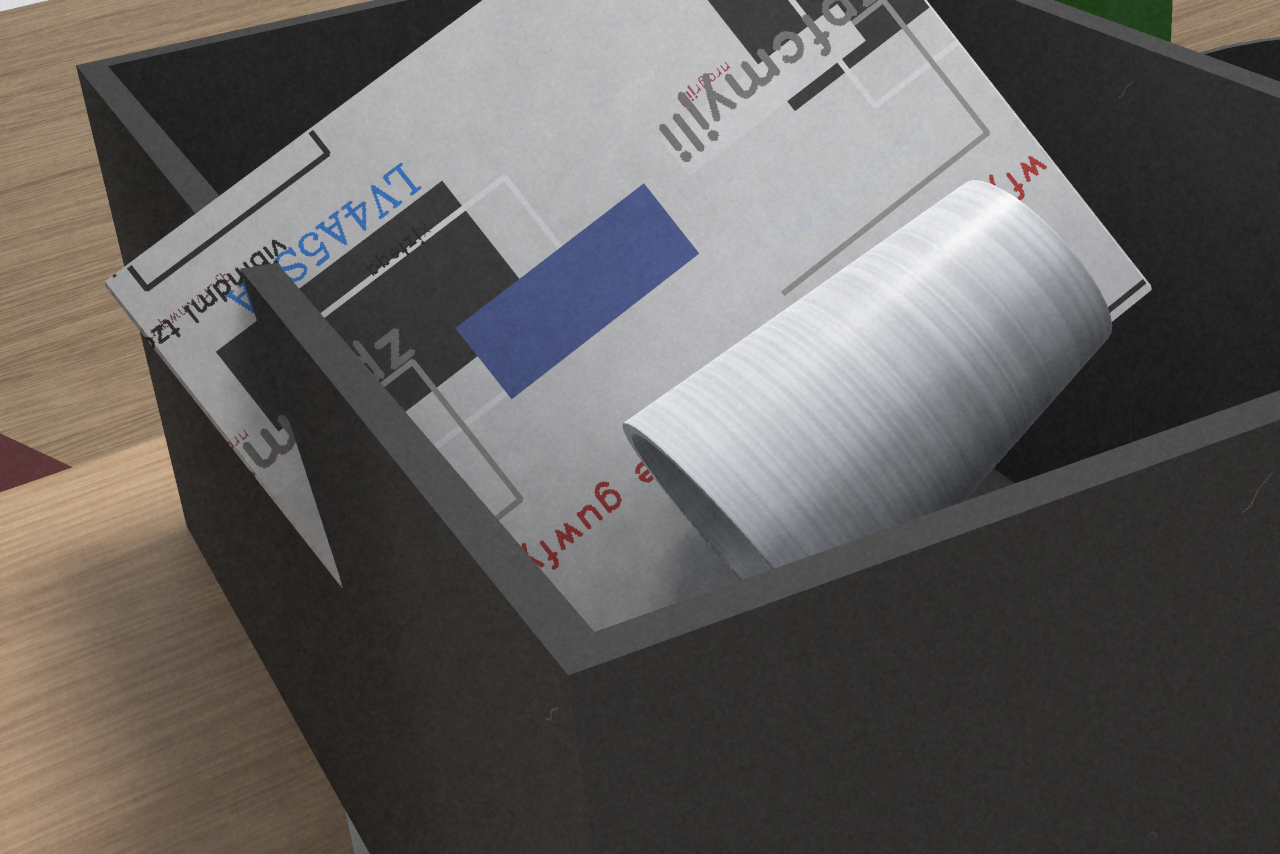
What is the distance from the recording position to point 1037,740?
350 millimetres

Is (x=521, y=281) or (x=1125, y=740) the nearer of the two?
(x=1125, y=740)

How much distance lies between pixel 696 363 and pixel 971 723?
14.1 cm

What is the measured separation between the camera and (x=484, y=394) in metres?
0.450

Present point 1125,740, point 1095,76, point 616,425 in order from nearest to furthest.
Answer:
1. point 1125,740
2. point 616,425
3. point 1095,76

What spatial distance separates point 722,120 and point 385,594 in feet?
0.468

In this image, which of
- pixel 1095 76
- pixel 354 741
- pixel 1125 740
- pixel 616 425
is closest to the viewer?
pixel 1125 740

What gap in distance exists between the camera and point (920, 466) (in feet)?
1.306

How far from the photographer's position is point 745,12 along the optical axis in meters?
0.463

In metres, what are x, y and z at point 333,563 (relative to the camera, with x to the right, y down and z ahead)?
(-0.071, 0.032, 0.444)

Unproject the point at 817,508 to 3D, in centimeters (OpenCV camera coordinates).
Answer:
(3.6, 1.7, 39.0)

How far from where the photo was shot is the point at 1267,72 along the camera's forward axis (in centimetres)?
75.0

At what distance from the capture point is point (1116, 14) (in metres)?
3.107

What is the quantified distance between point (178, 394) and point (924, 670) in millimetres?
340

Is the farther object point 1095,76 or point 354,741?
point 1095,76

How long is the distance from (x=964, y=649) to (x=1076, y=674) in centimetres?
2.8

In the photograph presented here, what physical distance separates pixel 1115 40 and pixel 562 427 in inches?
7.98

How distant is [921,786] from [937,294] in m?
0.111

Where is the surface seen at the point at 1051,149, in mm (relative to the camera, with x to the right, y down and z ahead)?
(123, -83, 577)

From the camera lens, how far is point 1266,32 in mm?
3819

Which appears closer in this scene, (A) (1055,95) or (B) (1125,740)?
(B) (1125,740)

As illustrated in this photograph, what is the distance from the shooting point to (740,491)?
0.388 metres

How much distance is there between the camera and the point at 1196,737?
0.370 metres
